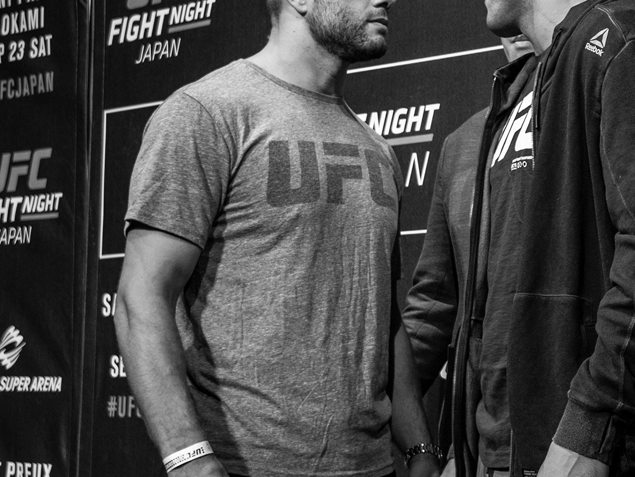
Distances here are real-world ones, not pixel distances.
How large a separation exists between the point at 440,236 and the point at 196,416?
0.89 metres

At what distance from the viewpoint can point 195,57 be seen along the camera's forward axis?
12.0 feet

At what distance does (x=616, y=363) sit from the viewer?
1.57m

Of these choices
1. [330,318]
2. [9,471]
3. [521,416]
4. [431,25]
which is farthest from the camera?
[9,471]

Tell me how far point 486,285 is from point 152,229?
0.52 m

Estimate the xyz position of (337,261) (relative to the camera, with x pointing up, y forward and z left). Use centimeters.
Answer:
(-4, 205, -3)

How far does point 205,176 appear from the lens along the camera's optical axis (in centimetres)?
196

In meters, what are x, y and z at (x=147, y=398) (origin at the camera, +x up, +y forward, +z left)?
(-0.24, 1.87, 0.25)

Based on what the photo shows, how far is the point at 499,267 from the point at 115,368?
2.07 metres

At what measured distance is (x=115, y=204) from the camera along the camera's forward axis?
12.4 ft

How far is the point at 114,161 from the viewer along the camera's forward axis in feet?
12.5

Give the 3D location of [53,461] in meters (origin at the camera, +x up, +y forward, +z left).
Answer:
(-0.68, 3.83, 0.80)

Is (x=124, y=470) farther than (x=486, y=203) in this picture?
Yes

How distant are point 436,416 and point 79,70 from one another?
1739 millimetres

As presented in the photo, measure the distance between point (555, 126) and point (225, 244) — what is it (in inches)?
22.7

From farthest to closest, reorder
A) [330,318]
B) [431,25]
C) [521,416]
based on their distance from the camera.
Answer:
[431,25]
[330,318]
[521,416]

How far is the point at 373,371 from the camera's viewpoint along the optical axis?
2.08m

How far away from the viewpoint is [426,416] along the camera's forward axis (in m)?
2.23

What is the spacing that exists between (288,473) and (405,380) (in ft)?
1.14

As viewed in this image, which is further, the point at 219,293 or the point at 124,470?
the point at 124,470

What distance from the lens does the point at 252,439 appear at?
1944 mm

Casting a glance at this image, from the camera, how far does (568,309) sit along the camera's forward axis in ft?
5.56
